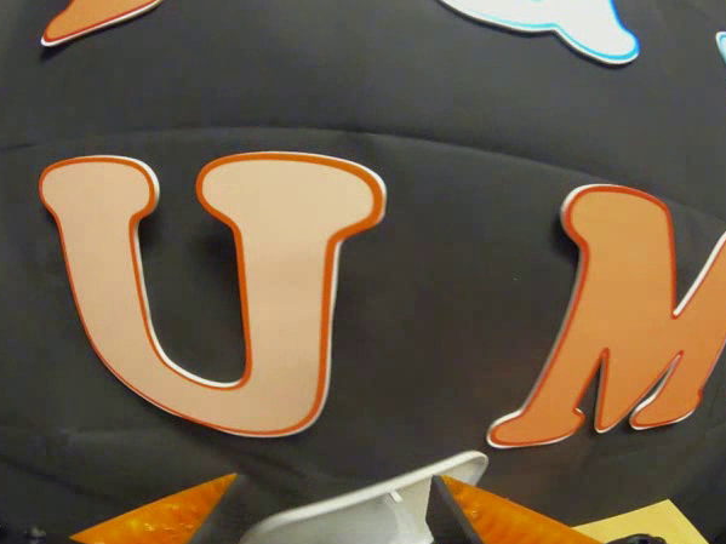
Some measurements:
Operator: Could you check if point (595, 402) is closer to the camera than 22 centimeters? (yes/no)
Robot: No.
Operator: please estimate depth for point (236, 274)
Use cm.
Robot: Estimated at 33.9 centimeters.
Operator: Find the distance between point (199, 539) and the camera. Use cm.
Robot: Roughly 7.8 centimeters from the viewpoint.
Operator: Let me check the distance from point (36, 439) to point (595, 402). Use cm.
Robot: 76.7 centimeters or so.
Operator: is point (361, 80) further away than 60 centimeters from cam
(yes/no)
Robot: No.
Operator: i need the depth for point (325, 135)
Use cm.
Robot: That's 30.6 centimeters.
